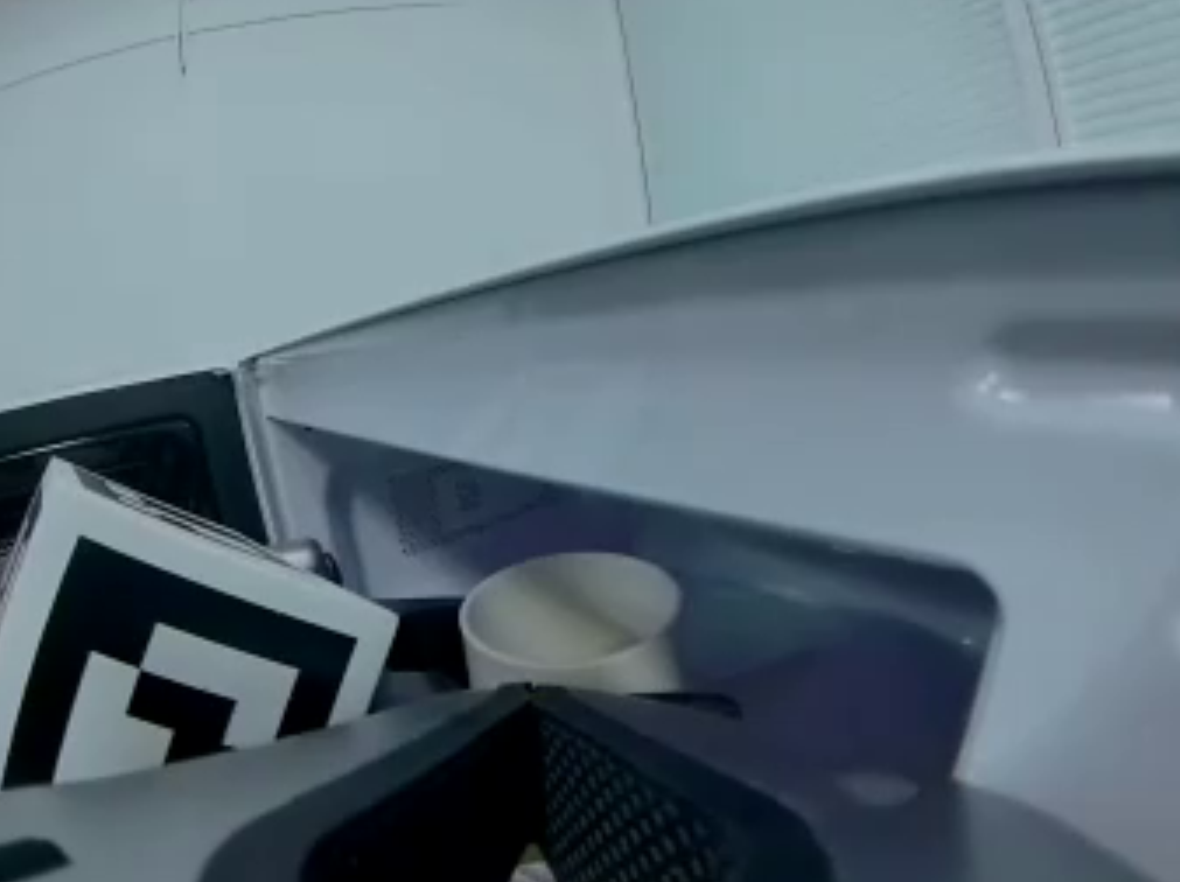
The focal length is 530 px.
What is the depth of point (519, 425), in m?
0.089
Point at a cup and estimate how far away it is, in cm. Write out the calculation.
Pixel: (561, 621)
Edges: (460, 623), (674, 623)
Apparent size = 674 - 460 = 214 px
True size ≈ 8.2 cm
Distance from the camera = focal length · true size / apparent size = 530 · 8.2 / 214 = 20.3 cm
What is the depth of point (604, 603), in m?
0.209
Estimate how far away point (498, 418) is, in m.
0.093
